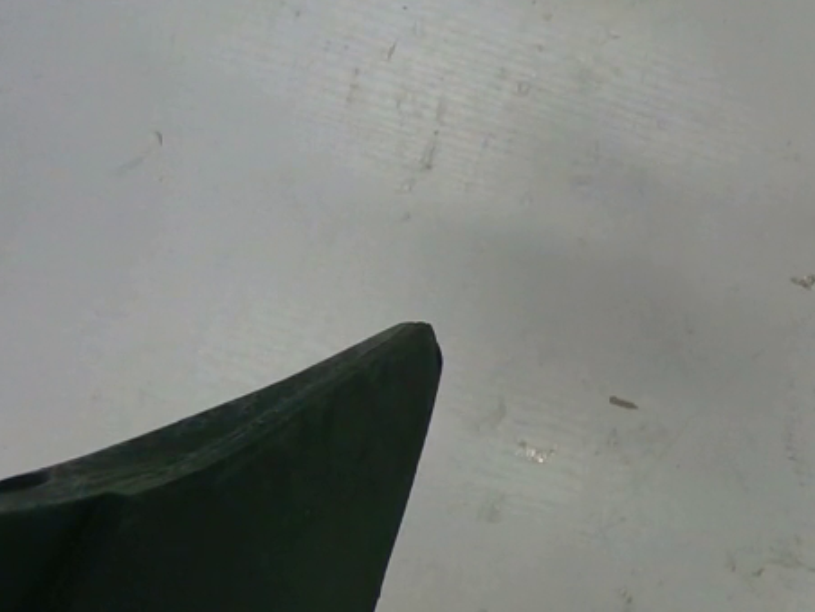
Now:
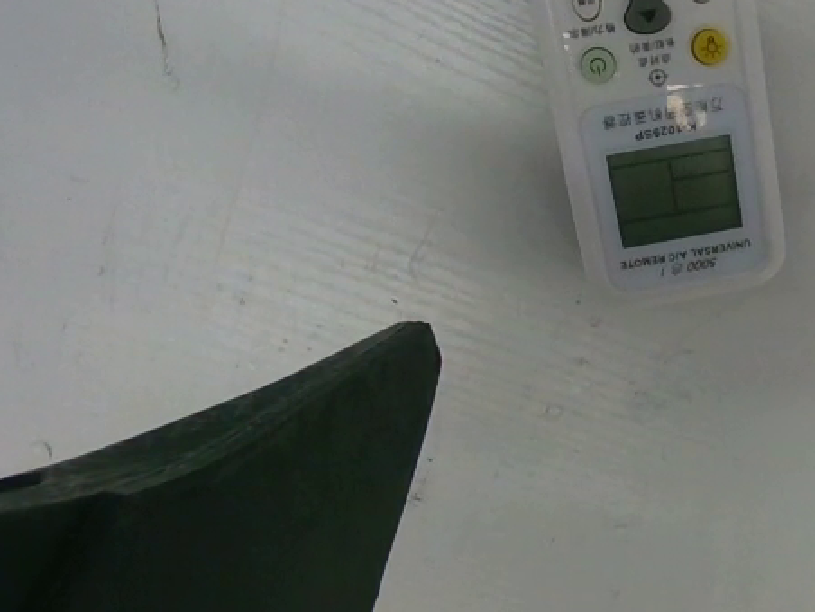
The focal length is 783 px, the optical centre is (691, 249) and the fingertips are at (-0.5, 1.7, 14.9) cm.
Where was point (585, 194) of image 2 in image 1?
out of view
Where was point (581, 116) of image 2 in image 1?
out of view
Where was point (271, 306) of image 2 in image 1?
[317, 19]
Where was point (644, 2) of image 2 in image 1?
out of view
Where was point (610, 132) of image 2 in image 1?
out of view
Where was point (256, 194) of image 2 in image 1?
out of view
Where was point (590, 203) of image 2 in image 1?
out of view
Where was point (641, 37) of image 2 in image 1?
out of view
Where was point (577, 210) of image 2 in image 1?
out of view
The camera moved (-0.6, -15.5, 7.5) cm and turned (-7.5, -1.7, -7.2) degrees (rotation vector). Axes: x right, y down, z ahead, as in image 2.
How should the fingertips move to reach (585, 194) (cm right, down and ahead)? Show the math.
Same point in image 1: out of view, so can't triangulate
Estimated depth ≈ 18.2 cm
Right of the camera = (x - centre x) · depth / focal length = (585 - 691) · 18.2 / 783 = -2.5 cm
Down from the camera = (y - centre y) · depth / focal length = (194 - 249) · 18.2 / 783 = -1.3 cm
From the fingertips = (right, down, depth) - fingertips = (-2.5, -1.3, 18.2) - (-0.5, 1.7, 14.9) = (-2.0, -3.0, 3.3) cm
If I closed now, would that point be between the fingertips? no
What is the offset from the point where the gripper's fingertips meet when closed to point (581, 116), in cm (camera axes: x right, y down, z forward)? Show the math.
Same point in image 1: out of view, so can't triangulate
Estimated depth ≈ 17.8 cm
Right of the camera = (x - centre x) · depth / focal length = (581 - 691) · 17.8 / 783 = -2.5 cm
Down from the camera = (y - centre y) · depth / focal length = (116 - 249) · 17.8 / 783 = -3.0 cm
From the fingertips = (right, down, depth) - fingertips = (-2.5, -3.0, 17.8) - (-0.5, 1.7, 14.9) = (-2.0, -4.7, 2.9) cm
If I closed now, would that point be between the fingertips? no
